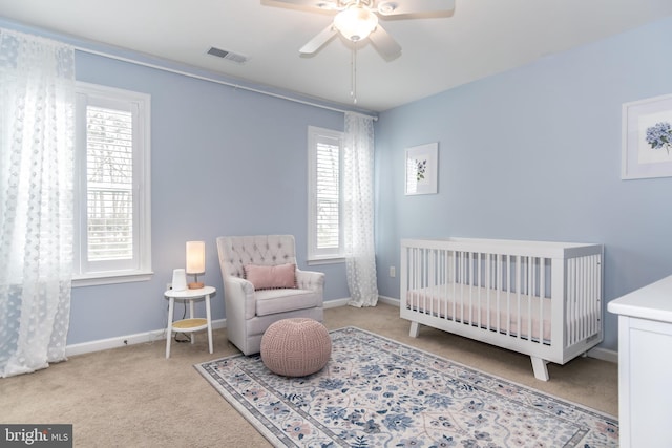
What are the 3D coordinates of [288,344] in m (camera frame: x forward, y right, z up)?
(2.39, -0.31, -0.79)

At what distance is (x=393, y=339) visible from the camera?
3312mm

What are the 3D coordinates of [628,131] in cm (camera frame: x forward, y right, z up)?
(272, 217, 69)

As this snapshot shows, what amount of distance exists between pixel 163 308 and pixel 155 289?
199 millimetres

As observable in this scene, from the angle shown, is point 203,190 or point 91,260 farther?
point 203,190

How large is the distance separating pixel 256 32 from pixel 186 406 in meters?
2.62

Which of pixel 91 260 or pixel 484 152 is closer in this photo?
pixel 91 260

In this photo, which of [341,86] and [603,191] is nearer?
[603,191]

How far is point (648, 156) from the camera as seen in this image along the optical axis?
2.64 m

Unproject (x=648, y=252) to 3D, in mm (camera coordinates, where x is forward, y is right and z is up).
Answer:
(2637, 2248, -204)

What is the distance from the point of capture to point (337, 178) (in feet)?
15.0

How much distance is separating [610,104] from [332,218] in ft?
9.52

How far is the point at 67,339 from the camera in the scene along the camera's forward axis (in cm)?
290

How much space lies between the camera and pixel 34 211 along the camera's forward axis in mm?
2627

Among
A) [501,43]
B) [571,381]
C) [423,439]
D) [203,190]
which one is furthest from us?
[203,190]

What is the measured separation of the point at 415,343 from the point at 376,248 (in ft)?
6.20

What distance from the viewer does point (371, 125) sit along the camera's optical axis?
189 inches

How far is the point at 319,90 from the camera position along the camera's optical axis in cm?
409

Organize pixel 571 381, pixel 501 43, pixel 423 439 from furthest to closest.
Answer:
1. pixel 501 43
2. pixel 571 381
3. pixel 423 439

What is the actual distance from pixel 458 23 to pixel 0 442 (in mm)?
3638

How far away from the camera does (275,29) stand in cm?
275

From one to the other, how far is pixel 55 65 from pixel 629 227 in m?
4.45

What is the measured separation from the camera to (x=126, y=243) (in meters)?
3.17
